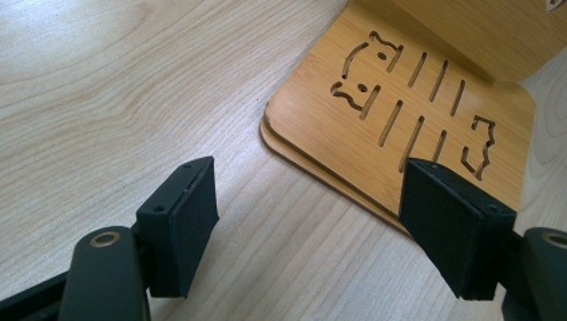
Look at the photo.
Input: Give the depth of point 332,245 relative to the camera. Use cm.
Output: The image puts point 332,245 at a depth of 12.8 centimetres.
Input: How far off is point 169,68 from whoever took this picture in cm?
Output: The range from the camera to point 169,68 is 14.2 centimetres.
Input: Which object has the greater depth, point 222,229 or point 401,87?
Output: Comparing point 401,87 and point 222,229, the more distant object is point 401,87.
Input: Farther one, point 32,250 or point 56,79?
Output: Depth comparison of point 32,250 and point 56,79: the farther is point 56,79.
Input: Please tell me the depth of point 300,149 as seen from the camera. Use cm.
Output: Point 300,149 has a depth from the camera of 13.4 centimetres.
